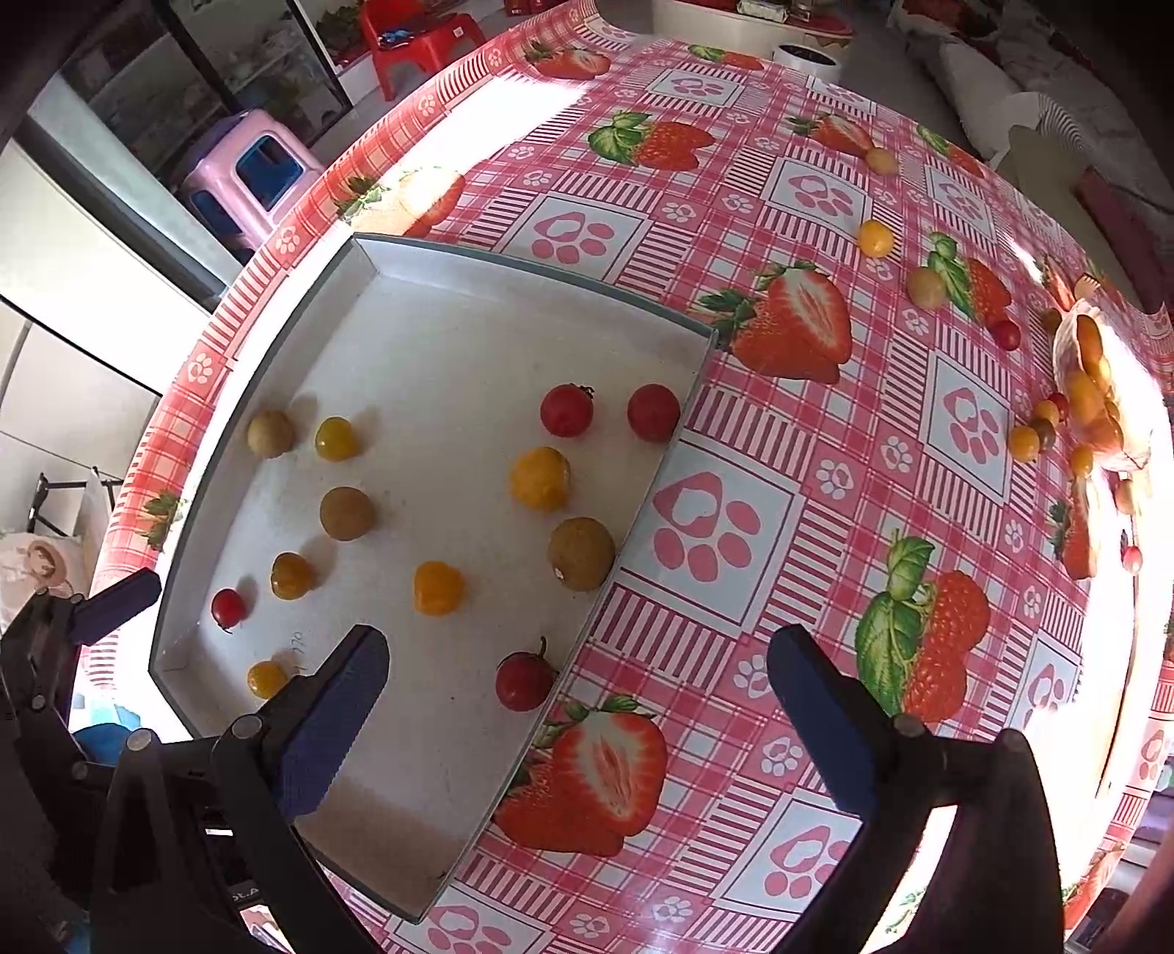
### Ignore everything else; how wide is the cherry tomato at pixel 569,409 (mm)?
Probably around 22 millimeters.

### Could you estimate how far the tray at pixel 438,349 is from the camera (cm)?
The depth is 21.5 centimeters.

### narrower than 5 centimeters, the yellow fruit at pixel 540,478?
yes

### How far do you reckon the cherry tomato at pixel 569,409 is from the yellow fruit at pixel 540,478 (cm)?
I'd say 3.3 centimeters.

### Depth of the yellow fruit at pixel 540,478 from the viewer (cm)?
I'd estimate 17.2 centimeters.

